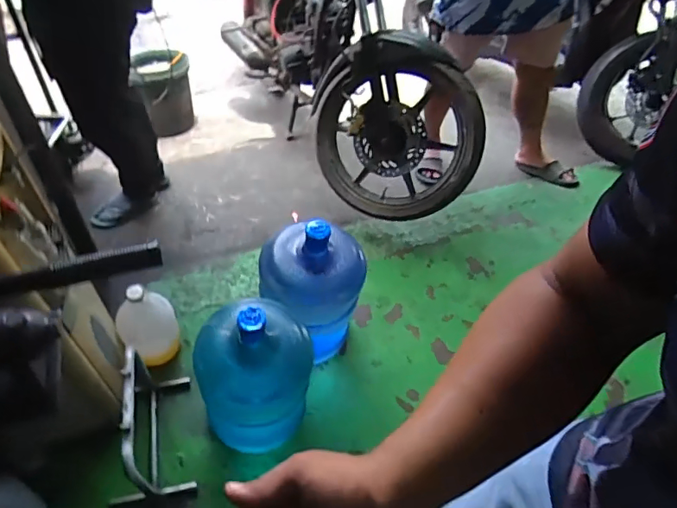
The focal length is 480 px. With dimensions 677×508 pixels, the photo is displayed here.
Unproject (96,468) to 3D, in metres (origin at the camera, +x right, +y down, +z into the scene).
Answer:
(-0.565, 0.499, 1.089)

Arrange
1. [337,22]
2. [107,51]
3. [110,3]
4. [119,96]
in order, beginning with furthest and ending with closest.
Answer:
[337,22], [119,96], [107,51], [110,3]

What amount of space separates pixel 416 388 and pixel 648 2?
1775mm

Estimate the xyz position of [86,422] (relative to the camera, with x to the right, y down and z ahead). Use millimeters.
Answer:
(-594, 398, 1095)

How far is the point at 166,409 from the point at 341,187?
86.8cm

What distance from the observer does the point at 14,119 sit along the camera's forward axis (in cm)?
100.7

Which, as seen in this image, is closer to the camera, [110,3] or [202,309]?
[110,3]

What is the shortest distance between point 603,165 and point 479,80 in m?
0.69

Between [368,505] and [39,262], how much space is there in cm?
68.8

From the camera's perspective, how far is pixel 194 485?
115.2 centimetres

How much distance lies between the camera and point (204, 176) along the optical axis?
1.88m

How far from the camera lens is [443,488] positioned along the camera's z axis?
0.39 meters

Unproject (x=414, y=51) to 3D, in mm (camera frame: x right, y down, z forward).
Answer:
(215, -590, 1418)

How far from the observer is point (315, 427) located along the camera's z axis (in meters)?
1.27

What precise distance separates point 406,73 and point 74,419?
4.198 feet

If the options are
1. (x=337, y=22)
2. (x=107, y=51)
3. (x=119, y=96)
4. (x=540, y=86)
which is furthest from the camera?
(x=540, y=86)

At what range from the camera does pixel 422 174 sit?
1.96 metres

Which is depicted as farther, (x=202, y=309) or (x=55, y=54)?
(x=202, y=309)

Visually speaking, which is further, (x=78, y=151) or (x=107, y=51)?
(x=78, y=151)

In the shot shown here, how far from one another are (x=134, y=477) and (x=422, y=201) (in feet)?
3.58

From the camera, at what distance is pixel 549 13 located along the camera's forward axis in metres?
1.49

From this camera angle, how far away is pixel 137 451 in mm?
1150

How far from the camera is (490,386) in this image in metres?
0.41
